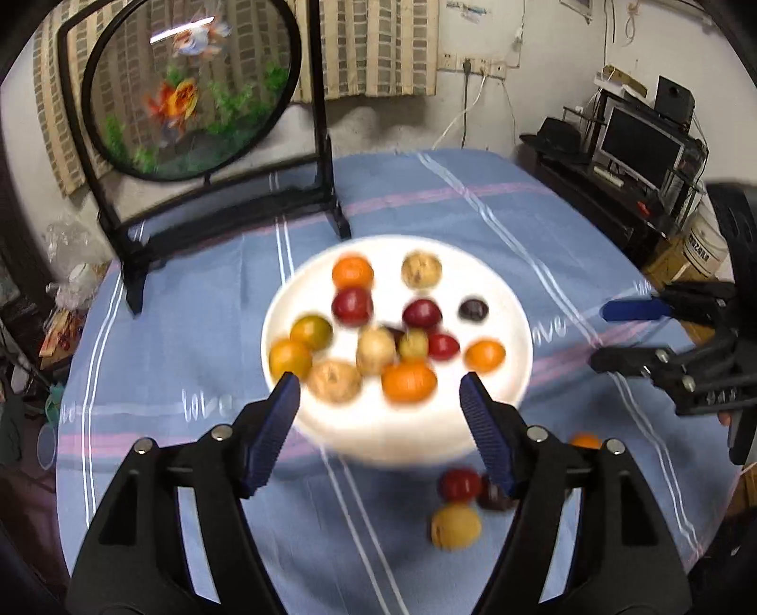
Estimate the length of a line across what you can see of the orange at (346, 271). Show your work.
Actual size ≈ 4.4 cm
Endpoints: (332, 272), (373, 271)
Apparent size = √((373 − 332)² + (272 − 271)²) = 41 px
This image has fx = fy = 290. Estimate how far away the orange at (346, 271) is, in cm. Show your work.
Depth = focal length × actual size ÷ apparent size = 290 × 4.4 ÷ 41 = 31.1 cm
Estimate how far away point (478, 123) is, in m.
1.029
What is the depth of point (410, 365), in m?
0.222
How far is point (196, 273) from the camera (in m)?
0.357
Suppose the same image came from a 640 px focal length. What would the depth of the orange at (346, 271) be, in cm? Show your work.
Depth = focal length × actual size ÷ apparent size = 640 × 4.4 ÷ 41 = 68.7 cm
